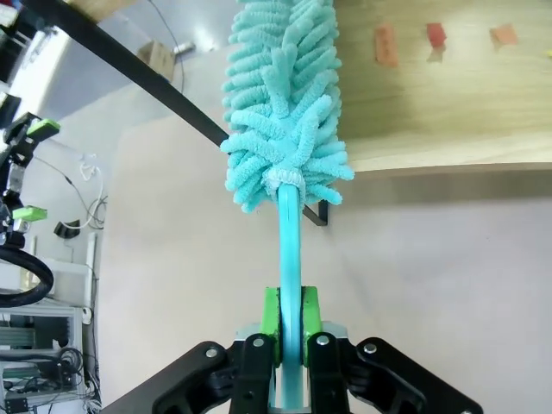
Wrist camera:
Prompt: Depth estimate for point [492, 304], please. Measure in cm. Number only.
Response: 28

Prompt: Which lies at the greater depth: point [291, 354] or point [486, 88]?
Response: point [486, 88]

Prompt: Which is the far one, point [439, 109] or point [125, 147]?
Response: point [125, 147]

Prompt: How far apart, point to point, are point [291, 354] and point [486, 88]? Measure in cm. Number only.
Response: 23

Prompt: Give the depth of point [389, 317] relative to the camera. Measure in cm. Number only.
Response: 32

